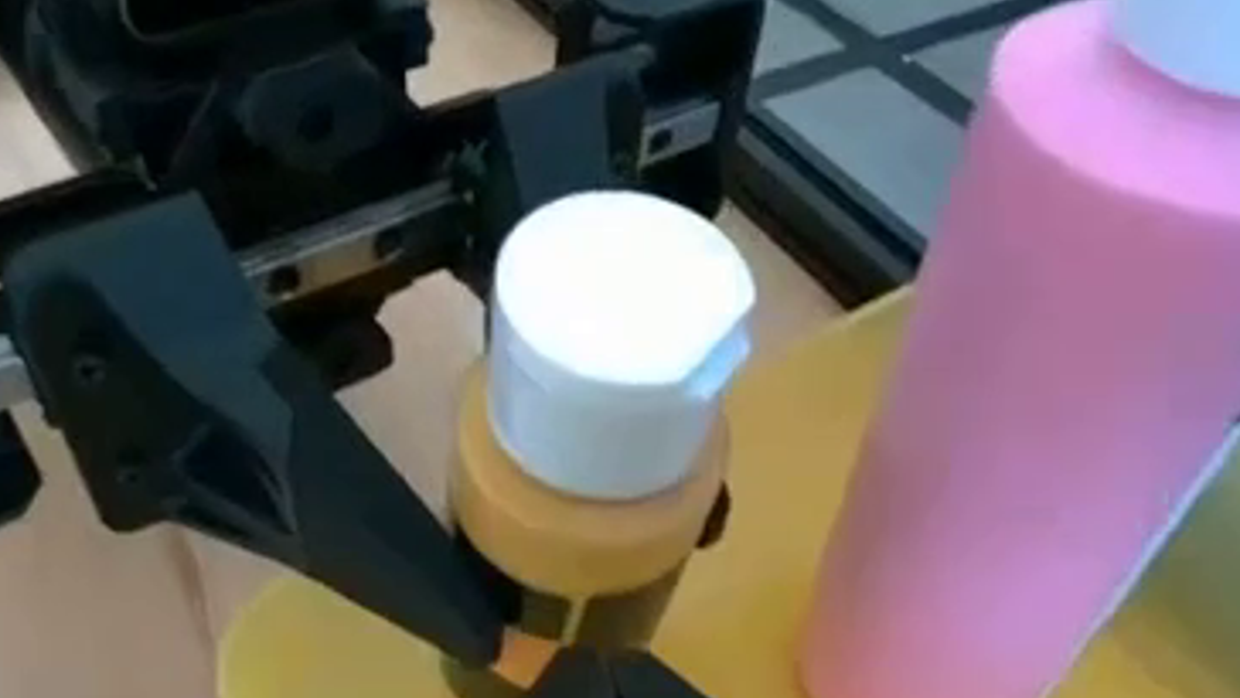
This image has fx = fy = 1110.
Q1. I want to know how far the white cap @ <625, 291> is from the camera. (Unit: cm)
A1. Approximately 11.7 centimetres.

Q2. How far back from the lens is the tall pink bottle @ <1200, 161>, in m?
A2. Looks like 0.110 metres.

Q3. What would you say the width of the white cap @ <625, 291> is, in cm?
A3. Something like 2.7 centimetres.

